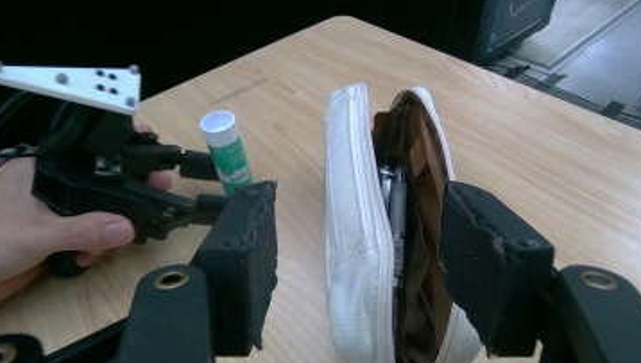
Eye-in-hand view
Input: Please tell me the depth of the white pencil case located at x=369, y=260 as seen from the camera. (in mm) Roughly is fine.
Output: 171mm
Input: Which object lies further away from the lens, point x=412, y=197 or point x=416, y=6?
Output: Point x=416, y=6
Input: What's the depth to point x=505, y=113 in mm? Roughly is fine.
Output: 408mm
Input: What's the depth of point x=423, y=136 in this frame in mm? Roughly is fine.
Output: 247mm
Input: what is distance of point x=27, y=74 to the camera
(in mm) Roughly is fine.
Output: 211mm
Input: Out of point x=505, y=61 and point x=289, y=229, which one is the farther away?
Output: Point x=505, y=61
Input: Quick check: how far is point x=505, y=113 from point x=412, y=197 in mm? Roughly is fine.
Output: 216mm
